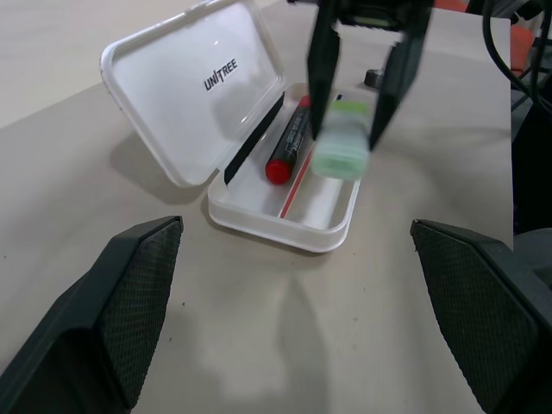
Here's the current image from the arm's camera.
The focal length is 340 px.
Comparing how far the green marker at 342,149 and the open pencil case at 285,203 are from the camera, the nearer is the green marker.
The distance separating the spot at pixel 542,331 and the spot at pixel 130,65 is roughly 19.9 cm.
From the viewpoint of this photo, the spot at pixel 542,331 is 5.6 cm away.
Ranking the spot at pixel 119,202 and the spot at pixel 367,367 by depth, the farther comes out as the spot at pixel 119,202.
